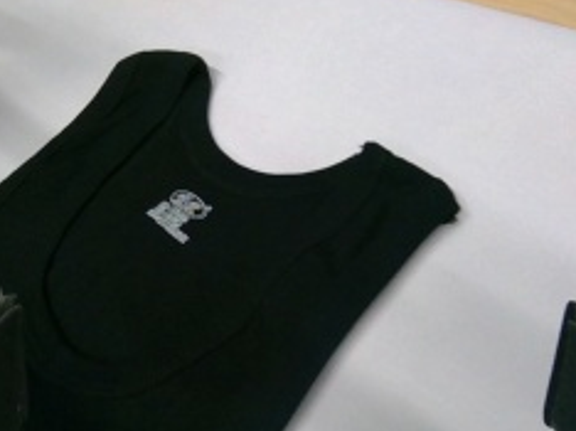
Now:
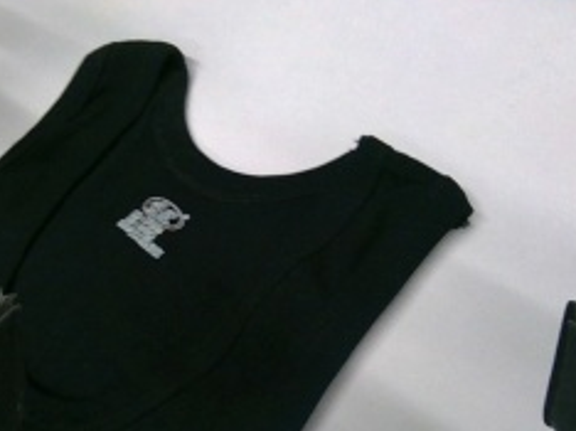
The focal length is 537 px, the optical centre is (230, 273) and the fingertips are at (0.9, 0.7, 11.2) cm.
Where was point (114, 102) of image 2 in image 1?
[144, 104]
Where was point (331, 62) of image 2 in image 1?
[339, 76]
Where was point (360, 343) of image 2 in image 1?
[357, 323]
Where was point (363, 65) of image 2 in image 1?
[368, 79]
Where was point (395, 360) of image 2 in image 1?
[388, 340]
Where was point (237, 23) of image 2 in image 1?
[255, 37]
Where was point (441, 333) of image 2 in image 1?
[430, 315]
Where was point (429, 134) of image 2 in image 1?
[425, 142]
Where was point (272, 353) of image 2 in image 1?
[282, 328]
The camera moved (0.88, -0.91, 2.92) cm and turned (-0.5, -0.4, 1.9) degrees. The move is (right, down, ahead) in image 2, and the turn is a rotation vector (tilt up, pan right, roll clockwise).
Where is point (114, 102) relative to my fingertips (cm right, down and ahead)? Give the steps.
Same point in image 1: (144, 104)
Lens distortion: small
With the camera's turn undone = (144, 104) rotated by (0.5, 0.4, -1.9) degrees = (142, 102)
Shift in x = 142 − 114 = 28 px
Pixels from centre = 142 − 230 = -88 px
Depth = (focal length × move right − pixels from centre × move ahead) / shift = (537 × 0.88 − (-88) × 2.92) / 28 = (472.56 − (-256.96)) / 28 = 729.52 / 28 = 26.1 cm
Right of the camera = (x − centre x) × depth / focal length = (114 − 230) × 26.1 / 537 = -5.6 cm
Down from the camera = (y − centre y) × depth / focal length = (102 − 273) × 26.1 / 537 = -8.3 cm
From the fingertips = (right, down, depth) − fingertips = (-5.6, -8.3, 26.1) − (0.9, 0.7, 11.2) = (-6.5, -9.0, 14.9) cm
Between the fingers? no
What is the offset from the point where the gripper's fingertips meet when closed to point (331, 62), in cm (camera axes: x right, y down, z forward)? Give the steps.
Same point in image 1: (339, 76)
Lens distortion: small
With the camera's turn undone = (339, 76) rotated by (0.5, 0.4, -1.9) degrees = (337, 67)
Shift in x = 337 − 331 = 6 px, too small to triangulate
Estimated depth ≈ 25.0 cm
Right of the camera = (x − centre x) × depth / focal length = (331 − 230) × 25.0 / 537 = 4.7 cm
Down from the camera = (y − centre y) × depth / focal length = (62 − 273) × 25.0 / 537 = -9.8 cm
From the fingertips = (right, down, depth) − fingertips = (4.7, -9.8, 25.0) − (0.9, 0.7, 11.2) = (3.8, -10.5, 13.8) cm
Between the fingers? no
